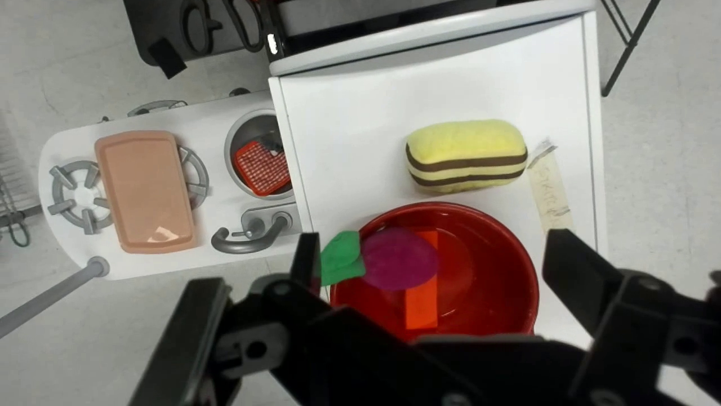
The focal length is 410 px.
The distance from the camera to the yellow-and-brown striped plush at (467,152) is 29cm.
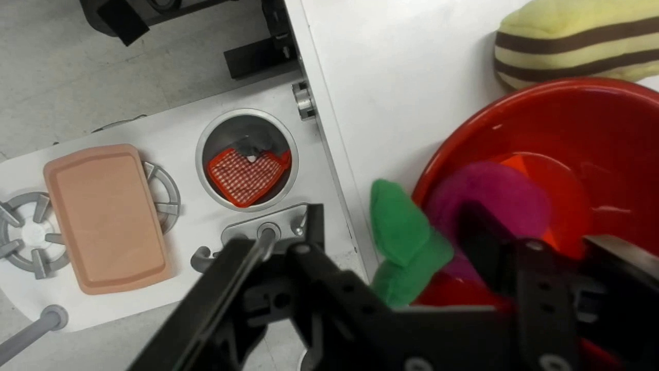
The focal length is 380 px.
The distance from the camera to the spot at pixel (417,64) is 21cm.
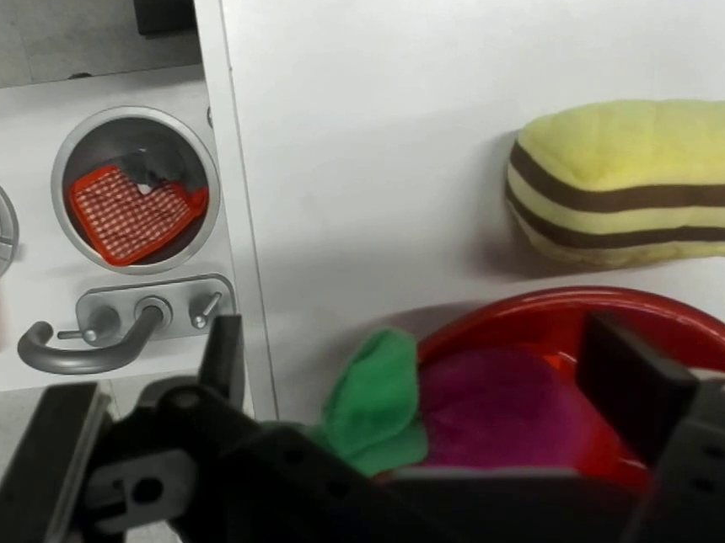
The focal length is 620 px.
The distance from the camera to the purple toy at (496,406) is 19cm.
